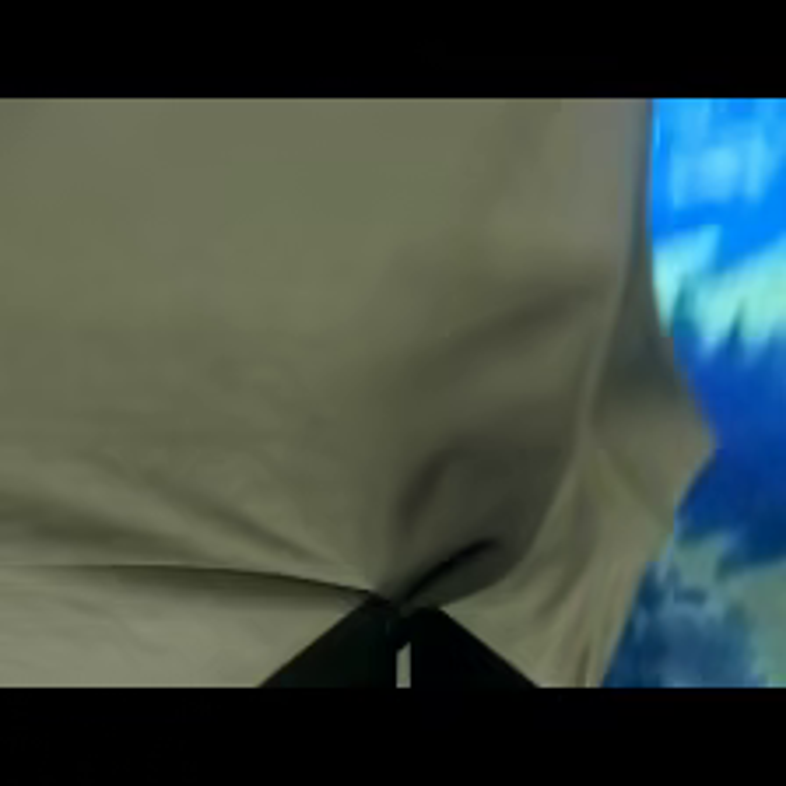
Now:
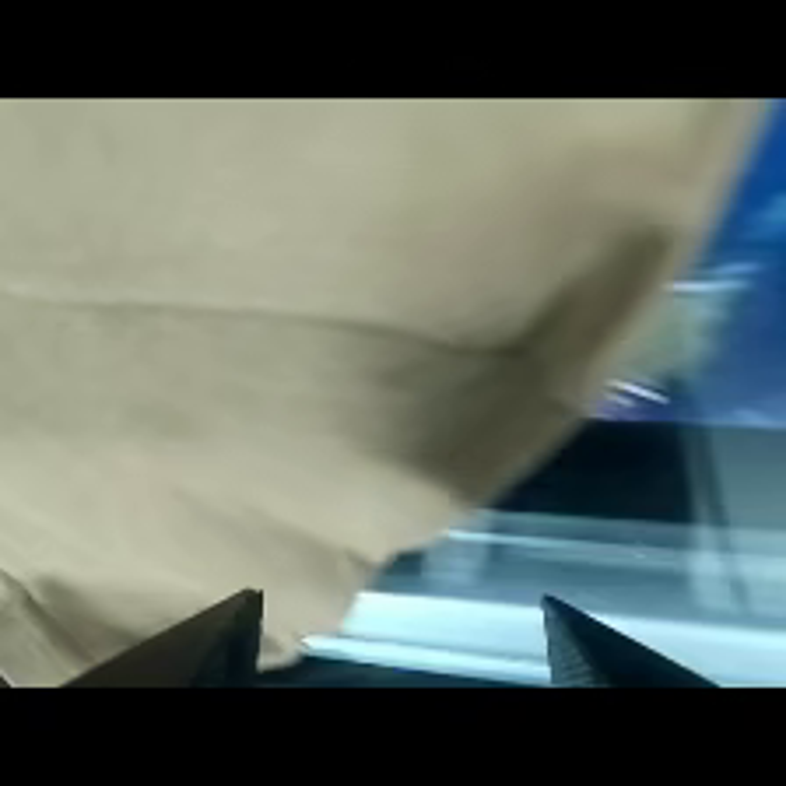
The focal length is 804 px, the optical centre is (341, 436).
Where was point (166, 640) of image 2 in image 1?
on the gripper
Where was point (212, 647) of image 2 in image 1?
on the gripper
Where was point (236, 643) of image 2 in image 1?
on the gripper
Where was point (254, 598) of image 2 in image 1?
on the gripper
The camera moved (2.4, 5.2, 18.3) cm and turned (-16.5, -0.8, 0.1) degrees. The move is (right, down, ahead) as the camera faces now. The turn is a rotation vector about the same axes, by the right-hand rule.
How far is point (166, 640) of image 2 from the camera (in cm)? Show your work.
In image 1: it moves with the camera, so can't triangulate
Depth by eye ≈ 13.2 cm
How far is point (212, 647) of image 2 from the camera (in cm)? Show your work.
In image 1: it moves with the camera, so can't triangulate
Depth by eye ≈ 13.2 cm
